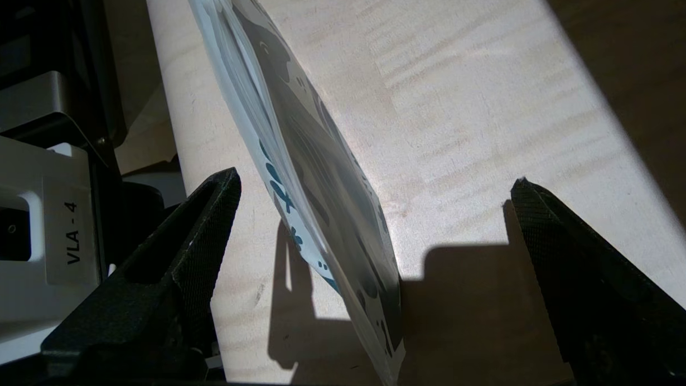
Determine whether the point at (x=428, y=22) is located at a distance greater than 10cm from the camera. (Y/N) -> Y
Tell me the distance between the camera and the point at (x=458, y=173). I need it in centimetres. -> Maybe 15.8cm.
How far does the point at (x=642, y=42) lie from the point of view of this shot in centimetres? -> It's 15.0cm away.
Camera distance of the point at (x=412, y=47) in centimetres? -> Estimated at 17.5cm.
How far does the camera sit from the point at (x=477, y=106) in centimetres? -> The depth is 16.2cm.
Range to the point at (x=310, y=306) in centimetres? -> 16.2cm, roughly.
Not the pixel distance, the real one: how far is the point at (x=428, y=22) from the point at (x=412, y=47) in centimetres? -> The distance is about 1.5cm.
